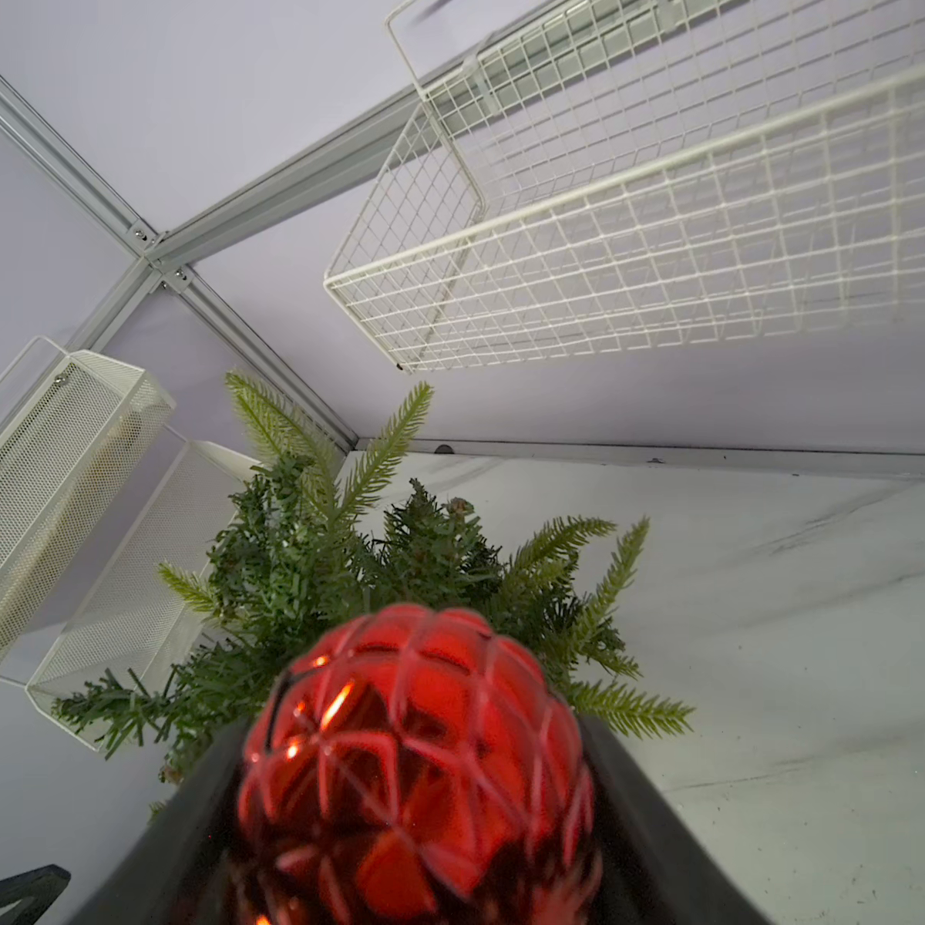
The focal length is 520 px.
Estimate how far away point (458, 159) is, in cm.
37.4
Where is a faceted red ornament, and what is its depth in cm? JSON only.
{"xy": [415, 792], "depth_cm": 6.5}
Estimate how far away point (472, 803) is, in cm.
6.4
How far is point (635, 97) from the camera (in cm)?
30.6
